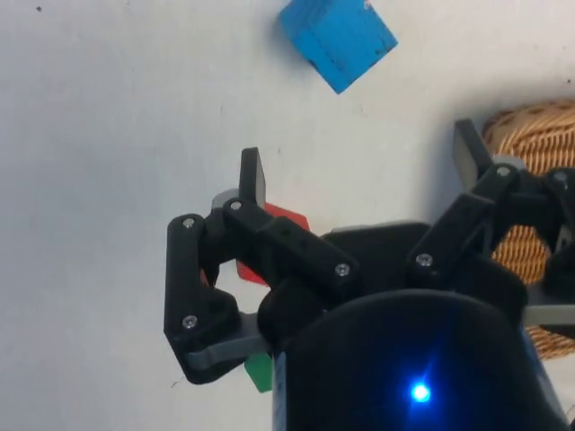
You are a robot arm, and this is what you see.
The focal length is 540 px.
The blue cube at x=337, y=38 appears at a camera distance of 13.0 inches.
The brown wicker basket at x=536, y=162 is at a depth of 18.2 inches.
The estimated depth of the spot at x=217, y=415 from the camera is 25.9 inches.
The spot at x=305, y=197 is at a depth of 18.4 inches.
